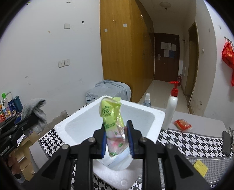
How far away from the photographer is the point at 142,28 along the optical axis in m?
1.438

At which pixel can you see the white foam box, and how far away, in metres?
(146, 115), 0.193 metres

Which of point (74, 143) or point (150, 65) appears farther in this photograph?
point (150, 65)

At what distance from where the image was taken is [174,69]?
292.9 cm

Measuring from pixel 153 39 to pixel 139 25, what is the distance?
1.960 metres

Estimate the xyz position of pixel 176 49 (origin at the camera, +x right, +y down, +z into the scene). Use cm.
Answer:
(231.6, -196.5, 249.8)

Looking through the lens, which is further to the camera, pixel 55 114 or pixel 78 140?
pixel 55 114

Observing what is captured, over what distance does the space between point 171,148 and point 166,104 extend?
6.796ft

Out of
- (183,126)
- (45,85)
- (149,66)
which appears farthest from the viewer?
(149,66)

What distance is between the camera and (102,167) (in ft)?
0.285

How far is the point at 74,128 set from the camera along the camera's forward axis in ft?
0.580

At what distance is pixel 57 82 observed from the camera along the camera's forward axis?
36.16 inches

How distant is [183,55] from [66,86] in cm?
386.5

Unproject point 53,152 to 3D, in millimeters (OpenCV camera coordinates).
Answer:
(-246, 205, 234)

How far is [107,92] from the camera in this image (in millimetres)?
1275

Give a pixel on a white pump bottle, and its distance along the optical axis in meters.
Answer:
(170, 111), 0.283 meters

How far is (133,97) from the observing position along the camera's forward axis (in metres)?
1.608

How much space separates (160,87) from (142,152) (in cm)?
307.7

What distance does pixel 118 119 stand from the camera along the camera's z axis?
0.349 ft
